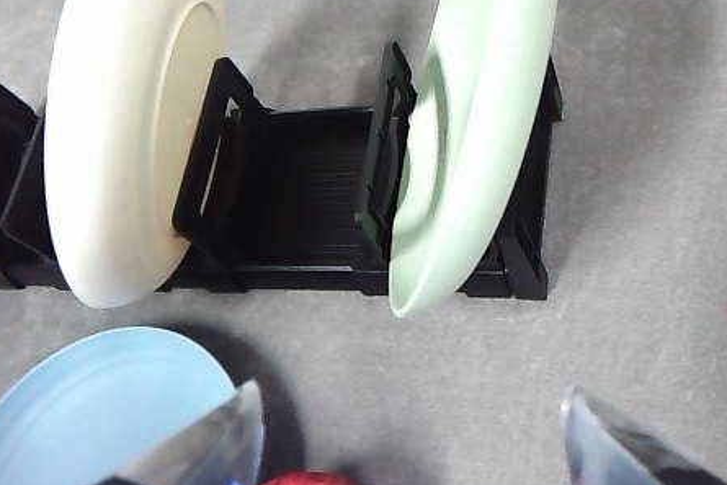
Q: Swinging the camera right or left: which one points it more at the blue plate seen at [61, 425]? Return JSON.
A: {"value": "left"}
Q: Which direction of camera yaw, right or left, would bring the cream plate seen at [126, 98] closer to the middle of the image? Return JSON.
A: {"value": "left"}
